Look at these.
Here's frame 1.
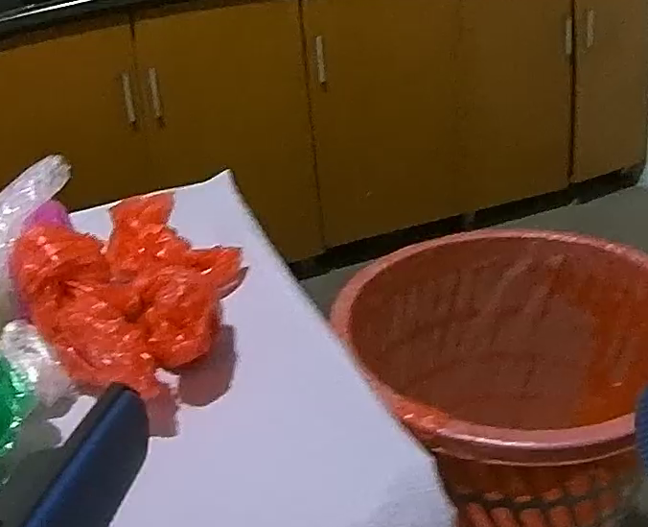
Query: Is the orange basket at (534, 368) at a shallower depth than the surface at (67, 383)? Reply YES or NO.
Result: NO
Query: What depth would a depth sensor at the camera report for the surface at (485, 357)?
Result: about 540 millimeters
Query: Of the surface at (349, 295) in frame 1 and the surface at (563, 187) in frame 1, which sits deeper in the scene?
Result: the surface at (563, 187) in frame 1
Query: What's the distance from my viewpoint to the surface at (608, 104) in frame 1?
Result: about 1588 millimeters
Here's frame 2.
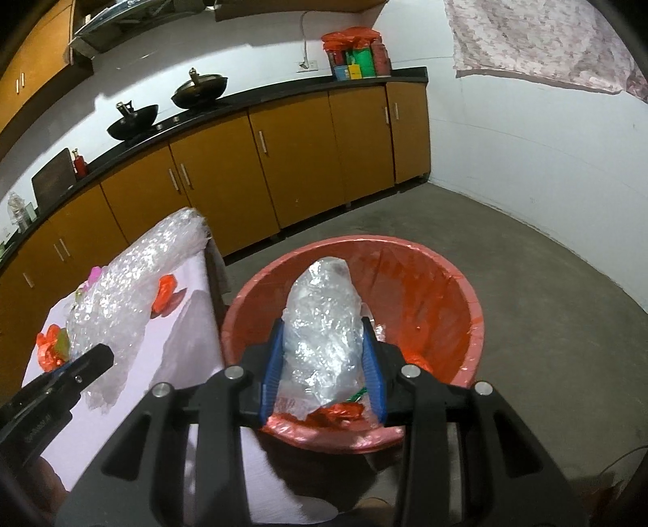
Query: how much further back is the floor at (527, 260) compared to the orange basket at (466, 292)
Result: about 628 millimeters
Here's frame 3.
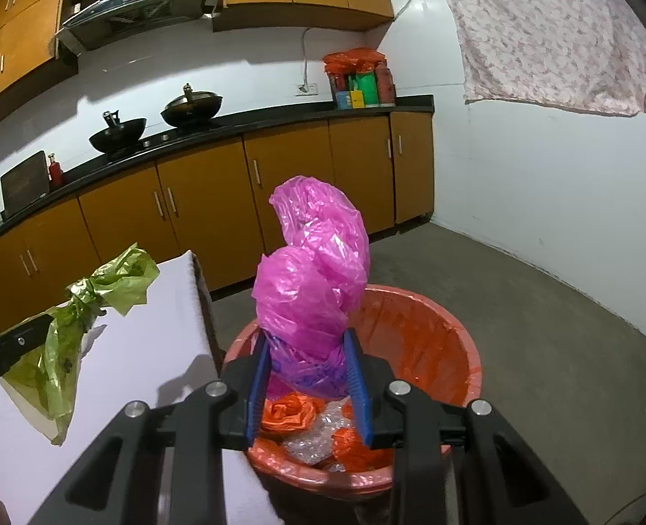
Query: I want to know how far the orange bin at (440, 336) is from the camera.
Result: about 311 millimeters
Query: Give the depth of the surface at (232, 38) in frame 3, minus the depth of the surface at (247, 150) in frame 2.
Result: 208 millimeters
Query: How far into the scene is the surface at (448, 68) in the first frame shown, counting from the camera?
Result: about 1389 millimeters
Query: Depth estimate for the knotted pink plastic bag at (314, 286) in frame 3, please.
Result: about 107 millimeters
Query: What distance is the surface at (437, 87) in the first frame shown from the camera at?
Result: about 1402 millimeters
